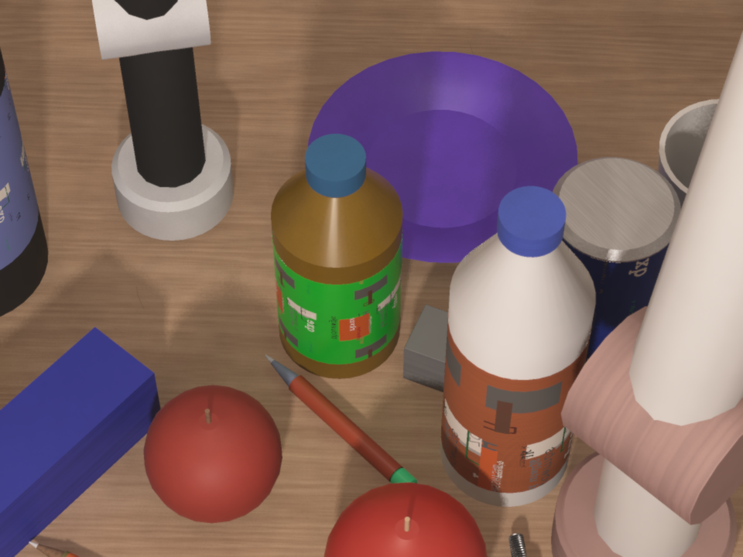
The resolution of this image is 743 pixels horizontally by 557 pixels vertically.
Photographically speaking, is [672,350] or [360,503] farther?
[360,503]

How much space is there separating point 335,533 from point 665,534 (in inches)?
6.26

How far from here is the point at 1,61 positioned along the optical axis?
94.2 cm

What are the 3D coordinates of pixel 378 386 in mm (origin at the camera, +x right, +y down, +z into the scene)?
(4, 59, 1030)

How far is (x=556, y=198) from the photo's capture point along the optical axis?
2.754 feet

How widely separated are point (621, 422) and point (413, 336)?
196mm

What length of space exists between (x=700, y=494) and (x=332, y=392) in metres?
0.263

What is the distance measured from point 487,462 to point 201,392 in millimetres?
149

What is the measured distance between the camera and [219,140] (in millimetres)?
1085

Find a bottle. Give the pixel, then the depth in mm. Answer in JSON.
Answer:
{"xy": [515, 353], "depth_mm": 867}

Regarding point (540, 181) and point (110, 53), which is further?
point (540, 181)

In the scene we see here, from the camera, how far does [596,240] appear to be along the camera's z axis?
0.935m

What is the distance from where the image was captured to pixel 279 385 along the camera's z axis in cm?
103.0

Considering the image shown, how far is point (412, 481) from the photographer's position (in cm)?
98.4

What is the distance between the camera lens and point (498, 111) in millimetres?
1131

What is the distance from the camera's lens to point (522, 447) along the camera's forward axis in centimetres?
93.7

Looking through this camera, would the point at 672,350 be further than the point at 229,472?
No

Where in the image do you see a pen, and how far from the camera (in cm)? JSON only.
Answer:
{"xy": [343, 425], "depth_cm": 100.4}

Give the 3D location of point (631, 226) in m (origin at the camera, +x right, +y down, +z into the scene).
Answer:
(0.129, -0.026, 0.940)
